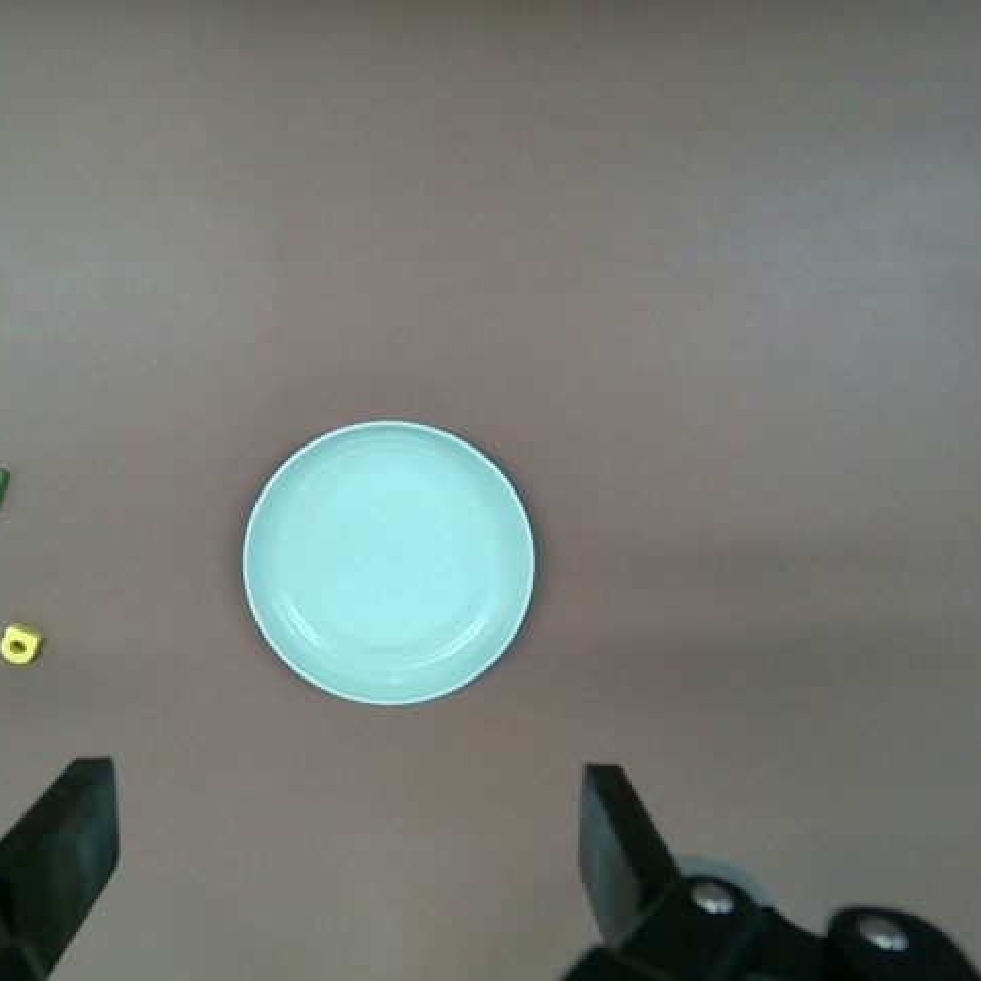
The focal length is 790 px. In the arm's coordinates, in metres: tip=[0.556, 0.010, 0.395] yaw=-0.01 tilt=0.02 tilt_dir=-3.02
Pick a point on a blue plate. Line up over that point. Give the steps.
Blue plate: pixel (391, 542)
Spot straight below the gripper: (396, 512)
Gap right in the picture ≈ -0.004 m
Gap up in the picture ≈ -0.021 m
Picture right, in the arm's axes = (cos(yaw), sin(yaw)) = (cos(-0.01), sin(-0.01)) = (1.000, -0.010)
Picture up, in the arm's axes = (-sin(yaw), cos(yaw)) = (0.010, 1.000)
Move = gap right · picture right + gap up · picture up = -0.004 · (1.000, -0.010) + (-0.021) · (0.010, 1.000) = (-0.004, -0.021) m
New position = tip + move = (0.556, 0.010) + (-0.004, -0.021) = (0.552, -0.011) m
Distance to move = √((-0.004)² + (-0.021)²) = 0.021 m
Lined up before moving (within 0.02 m)? 0.021 ≥ 0.02, so no
